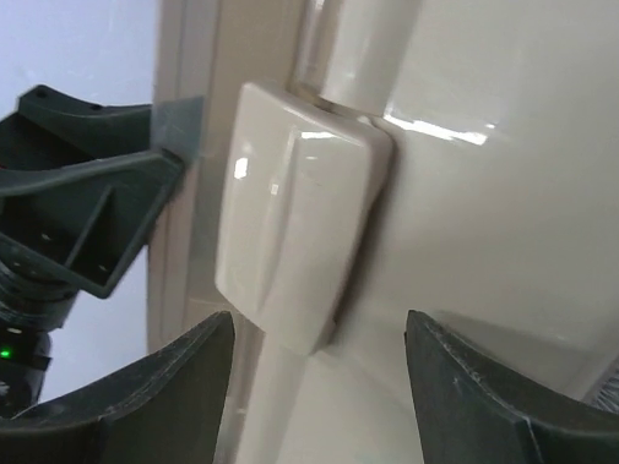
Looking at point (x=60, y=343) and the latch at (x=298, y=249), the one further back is point (x=60, y=343).
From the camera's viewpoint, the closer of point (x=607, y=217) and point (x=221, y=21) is point (x=607, y=217).
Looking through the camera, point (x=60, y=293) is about 30 centimeters away.
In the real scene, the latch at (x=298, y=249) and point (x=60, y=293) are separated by 21 centimeters, point to point.
